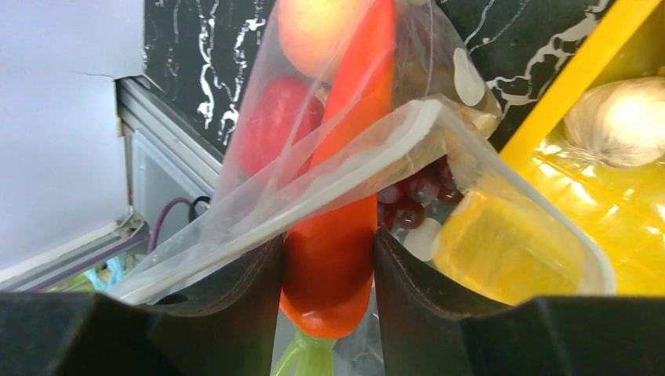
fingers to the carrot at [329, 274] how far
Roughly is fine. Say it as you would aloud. three centimetres
